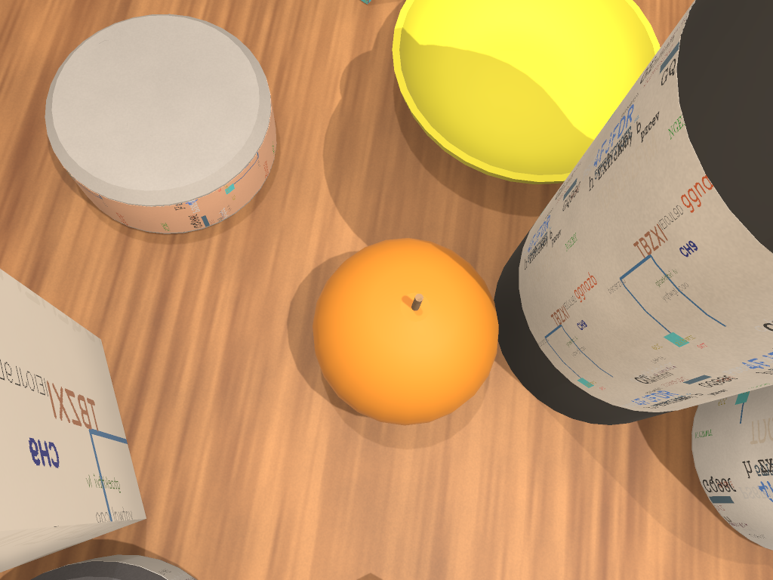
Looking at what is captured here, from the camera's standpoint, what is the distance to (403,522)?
247 millimetres

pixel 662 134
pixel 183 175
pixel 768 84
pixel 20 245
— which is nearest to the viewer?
pixel 768 84

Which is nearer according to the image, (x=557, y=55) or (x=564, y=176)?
(x=564, y=176)

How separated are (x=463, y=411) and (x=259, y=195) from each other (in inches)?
4.86

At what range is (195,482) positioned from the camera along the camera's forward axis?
9.67 inches

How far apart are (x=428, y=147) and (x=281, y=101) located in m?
0.07

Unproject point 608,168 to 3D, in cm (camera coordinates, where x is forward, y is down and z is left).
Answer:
(16.0, -2.9, -5.3)

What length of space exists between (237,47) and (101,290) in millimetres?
111

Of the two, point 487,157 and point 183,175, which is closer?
point 183,175

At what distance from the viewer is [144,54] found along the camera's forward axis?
0.26 m

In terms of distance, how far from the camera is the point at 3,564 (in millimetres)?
207

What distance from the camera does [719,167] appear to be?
118 millimetres

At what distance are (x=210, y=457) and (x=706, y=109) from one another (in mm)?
203

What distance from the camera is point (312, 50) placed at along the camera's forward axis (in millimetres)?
307

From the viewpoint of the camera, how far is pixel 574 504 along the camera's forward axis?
254mm

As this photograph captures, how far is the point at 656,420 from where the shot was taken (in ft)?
0.87

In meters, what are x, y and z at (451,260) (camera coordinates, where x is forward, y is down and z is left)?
(0.223, -0.010, -0.022)
